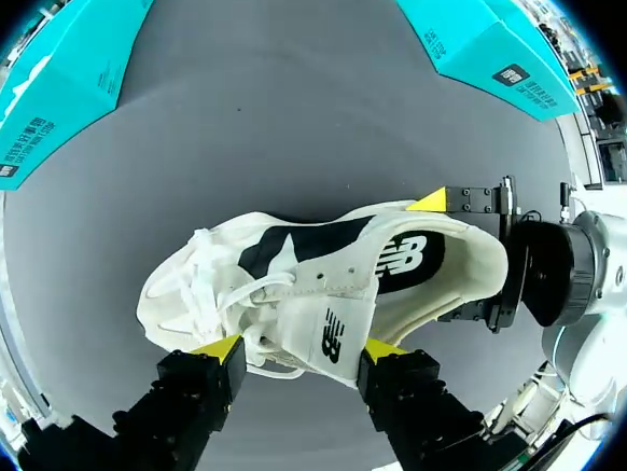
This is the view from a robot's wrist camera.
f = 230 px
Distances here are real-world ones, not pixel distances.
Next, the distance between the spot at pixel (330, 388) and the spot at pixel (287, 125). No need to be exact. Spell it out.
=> two hundred eighty-six millimetres
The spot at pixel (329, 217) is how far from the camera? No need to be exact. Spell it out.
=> two hundred nine millimetres
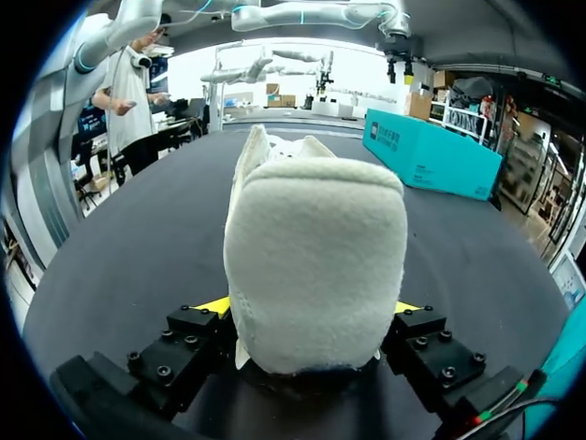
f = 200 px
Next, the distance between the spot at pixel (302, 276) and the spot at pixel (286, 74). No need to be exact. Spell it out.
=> two thousand five hundred sixty millimetres
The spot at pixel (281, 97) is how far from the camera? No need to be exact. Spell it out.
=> three thousand six hundred seventy-two millimetres
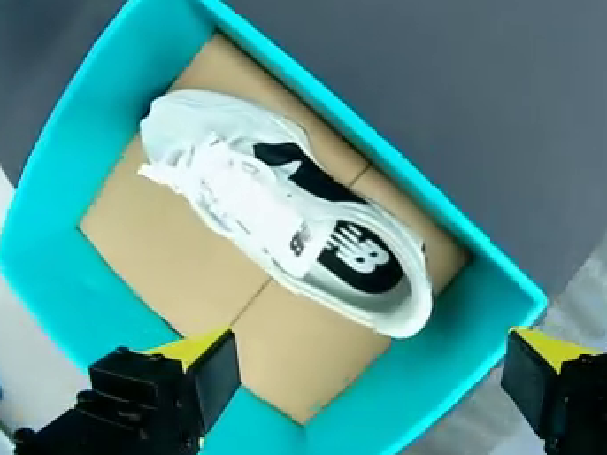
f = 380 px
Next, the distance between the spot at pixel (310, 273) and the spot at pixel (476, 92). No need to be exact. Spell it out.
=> two hundred forty-three millimetres
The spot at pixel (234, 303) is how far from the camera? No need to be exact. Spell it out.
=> three hundred eighty-nine millimetres
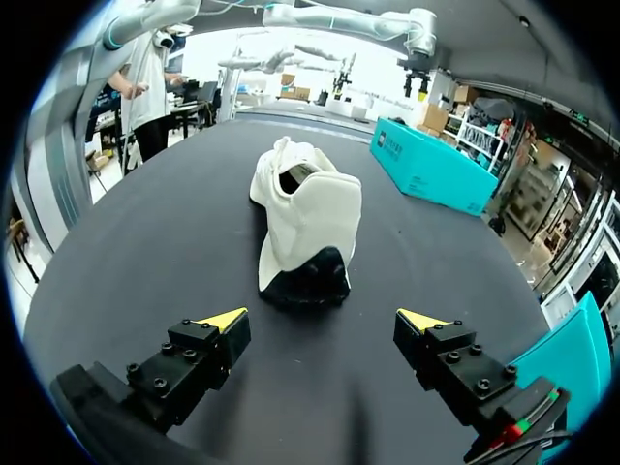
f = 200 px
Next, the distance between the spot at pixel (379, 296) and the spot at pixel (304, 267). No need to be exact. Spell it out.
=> one hundred seven millimetres
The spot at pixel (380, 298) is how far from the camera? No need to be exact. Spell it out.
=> two hundred nine millimetres
